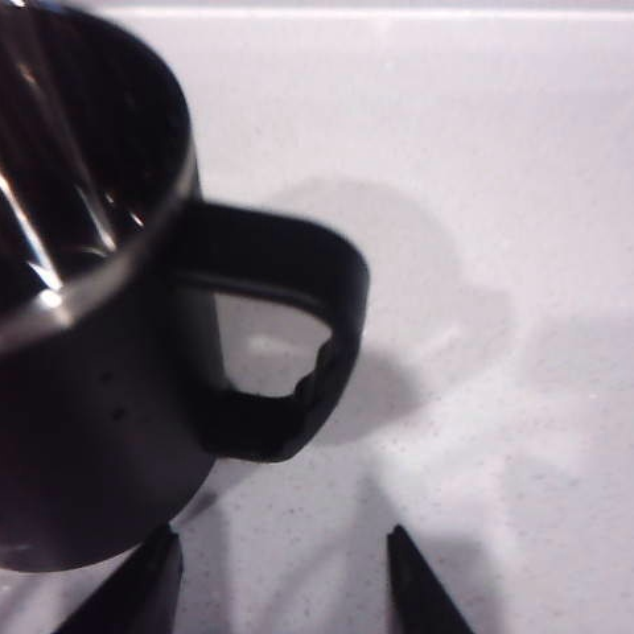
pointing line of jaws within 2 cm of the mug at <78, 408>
nope
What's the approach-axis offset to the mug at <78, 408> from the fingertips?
0.6 in
